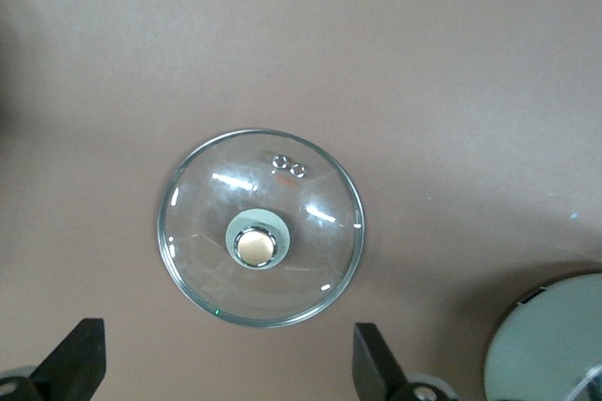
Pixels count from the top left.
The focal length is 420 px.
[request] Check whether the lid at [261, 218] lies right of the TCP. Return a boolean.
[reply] True
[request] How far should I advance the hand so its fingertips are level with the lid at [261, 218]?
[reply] 303 millimeters
